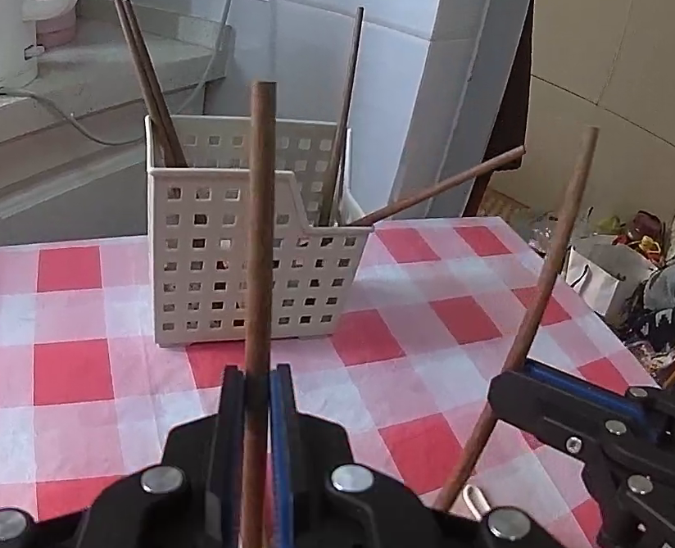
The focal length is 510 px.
what's the real distance point (197, 341) to point (36, 119)
Use cm. A rough figure will do. Tell me briefly.
Answer: Around 31 centimeters, point to point.
What is the depth value of point (13, 427), in cm? A rough figure will do. Tell me briefly.
Answer: Maybe 26 centimeters.
What is the depth value of point (352, 407), in cm? A rough figure will do. Tell me briefly.
Answer: Looks like 35 centimeters.
